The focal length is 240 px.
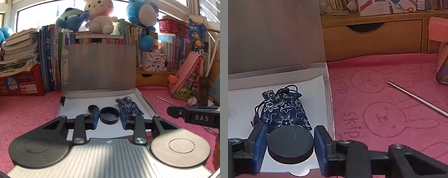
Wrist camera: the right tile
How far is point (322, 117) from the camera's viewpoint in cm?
34.1

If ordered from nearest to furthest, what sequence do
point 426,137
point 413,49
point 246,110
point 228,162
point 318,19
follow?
1. point 228,162
2. point 426,137
3. point 246,110
4. point 318,19
5. point 413,49

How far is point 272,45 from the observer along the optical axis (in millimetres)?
423

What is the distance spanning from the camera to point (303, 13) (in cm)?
40.5

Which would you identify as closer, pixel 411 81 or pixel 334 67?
pixel 411 81

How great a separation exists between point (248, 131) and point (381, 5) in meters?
0.323

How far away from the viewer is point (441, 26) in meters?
0.379

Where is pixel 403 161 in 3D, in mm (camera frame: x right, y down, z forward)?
(24, 26, 82)

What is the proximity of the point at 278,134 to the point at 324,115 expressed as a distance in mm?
202

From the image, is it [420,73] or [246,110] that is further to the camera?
[420,73]

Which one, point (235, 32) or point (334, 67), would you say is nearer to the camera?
point (235, 32)

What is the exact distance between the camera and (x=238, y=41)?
422mm

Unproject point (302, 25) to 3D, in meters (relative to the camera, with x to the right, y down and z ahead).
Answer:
(-0.061, -0.113, 0.411)

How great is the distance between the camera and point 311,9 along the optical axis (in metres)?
0.403

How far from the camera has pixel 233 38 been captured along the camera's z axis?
42.0 cm

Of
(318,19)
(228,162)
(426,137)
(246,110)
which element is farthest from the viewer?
(318,19)

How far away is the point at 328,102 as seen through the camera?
0.344 meters

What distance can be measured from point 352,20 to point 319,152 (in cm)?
36.8

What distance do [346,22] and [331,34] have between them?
37mm

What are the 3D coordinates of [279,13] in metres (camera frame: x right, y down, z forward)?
(-0.102, -0.135, 0.406)

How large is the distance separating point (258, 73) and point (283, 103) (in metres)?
0.117

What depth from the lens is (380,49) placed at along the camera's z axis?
1.529ft

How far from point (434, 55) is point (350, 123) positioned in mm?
241
